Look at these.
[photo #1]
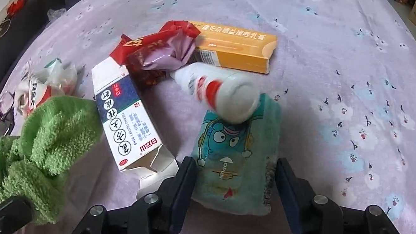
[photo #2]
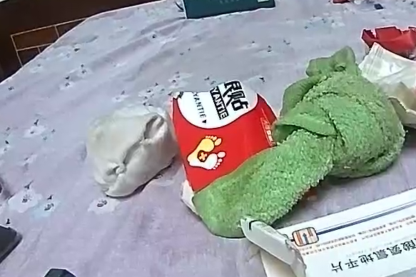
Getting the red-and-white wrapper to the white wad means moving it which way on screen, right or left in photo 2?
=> left
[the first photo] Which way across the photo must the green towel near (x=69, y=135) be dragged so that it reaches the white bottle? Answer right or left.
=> right
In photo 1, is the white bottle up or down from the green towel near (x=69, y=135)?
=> up
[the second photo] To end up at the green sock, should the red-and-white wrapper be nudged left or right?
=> right
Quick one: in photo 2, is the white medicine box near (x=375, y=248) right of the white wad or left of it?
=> right
